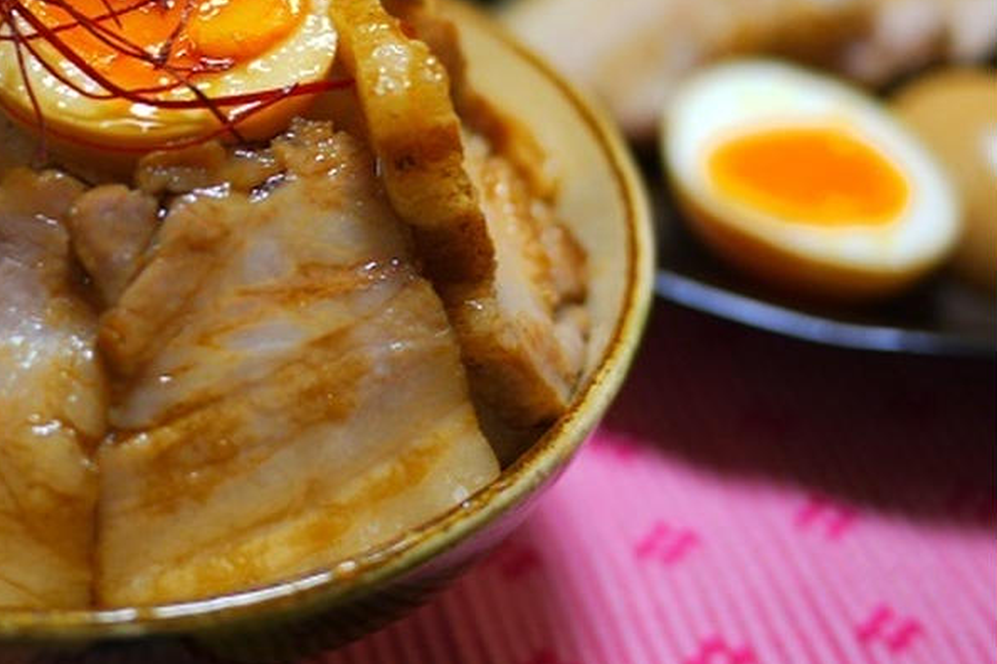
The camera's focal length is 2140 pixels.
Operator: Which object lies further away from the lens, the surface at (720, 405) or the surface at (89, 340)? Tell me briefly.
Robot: Farther: the surface at (720, 405)
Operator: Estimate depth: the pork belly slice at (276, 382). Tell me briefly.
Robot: 0.262m, roughly.
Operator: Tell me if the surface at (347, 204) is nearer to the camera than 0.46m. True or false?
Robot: true
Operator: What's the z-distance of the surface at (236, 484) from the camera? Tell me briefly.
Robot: Estimated at 0.260m.
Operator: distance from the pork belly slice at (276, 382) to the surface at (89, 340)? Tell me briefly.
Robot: Approximately 0.023m.
